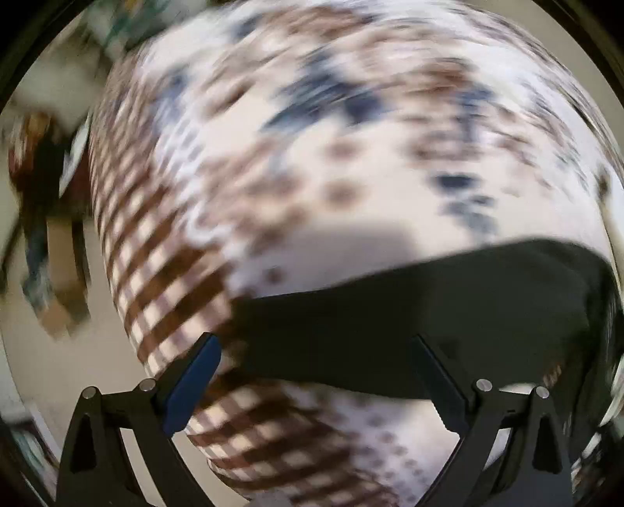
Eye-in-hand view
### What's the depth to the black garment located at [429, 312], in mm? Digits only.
130

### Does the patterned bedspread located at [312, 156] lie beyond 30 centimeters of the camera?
no

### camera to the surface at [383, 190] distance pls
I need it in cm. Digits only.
14.0

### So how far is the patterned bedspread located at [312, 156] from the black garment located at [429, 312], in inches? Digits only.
4.7

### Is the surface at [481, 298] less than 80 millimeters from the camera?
no

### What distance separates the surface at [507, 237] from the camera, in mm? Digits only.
142

